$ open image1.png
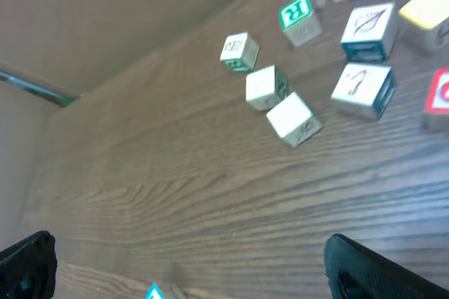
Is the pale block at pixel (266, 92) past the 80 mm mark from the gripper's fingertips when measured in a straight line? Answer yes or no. yes
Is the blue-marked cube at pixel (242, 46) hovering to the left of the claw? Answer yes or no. no
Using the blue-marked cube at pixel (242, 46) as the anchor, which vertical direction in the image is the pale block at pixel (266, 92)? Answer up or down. down
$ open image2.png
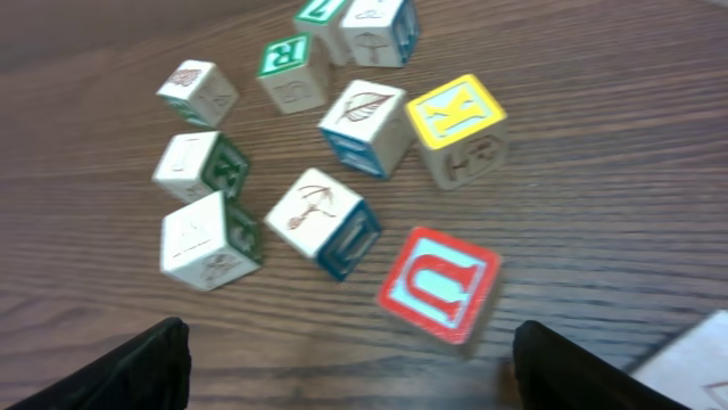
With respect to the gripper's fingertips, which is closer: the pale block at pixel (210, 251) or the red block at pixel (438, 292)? the red block
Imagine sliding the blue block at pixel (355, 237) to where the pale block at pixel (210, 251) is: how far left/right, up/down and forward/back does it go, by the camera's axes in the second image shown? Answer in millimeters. 59 mm left, 6 mm down, 2 mm forward
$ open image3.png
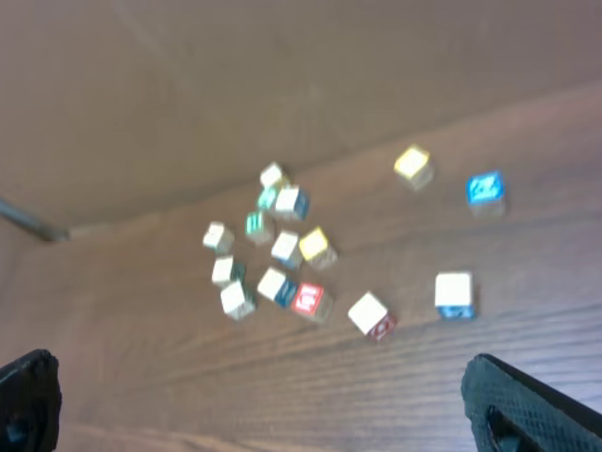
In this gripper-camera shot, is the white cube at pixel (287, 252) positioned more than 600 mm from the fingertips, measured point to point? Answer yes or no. no
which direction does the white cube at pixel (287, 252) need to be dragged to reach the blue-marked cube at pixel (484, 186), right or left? right
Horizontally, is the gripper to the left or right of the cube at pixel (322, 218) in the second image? right
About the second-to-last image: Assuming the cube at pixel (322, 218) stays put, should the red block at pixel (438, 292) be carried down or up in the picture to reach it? up
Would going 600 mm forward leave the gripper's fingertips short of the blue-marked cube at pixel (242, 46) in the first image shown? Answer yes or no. no
